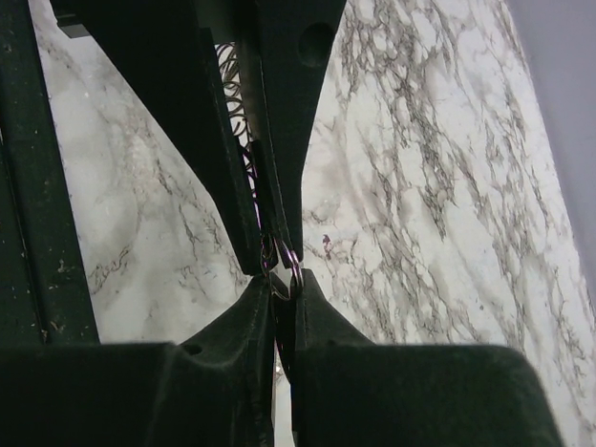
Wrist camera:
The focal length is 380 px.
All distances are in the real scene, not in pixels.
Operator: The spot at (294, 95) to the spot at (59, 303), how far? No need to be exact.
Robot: Just about 26 centimeters.
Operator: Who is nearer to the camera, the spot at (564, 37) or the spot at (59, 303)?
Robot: The spot at (59, 303) is closer to the camera.
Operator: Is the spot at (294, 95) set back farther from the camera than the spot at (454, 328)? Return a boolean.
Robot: false
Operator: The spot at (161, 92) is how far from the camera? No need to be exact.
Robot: 7 centimeters from the camera.
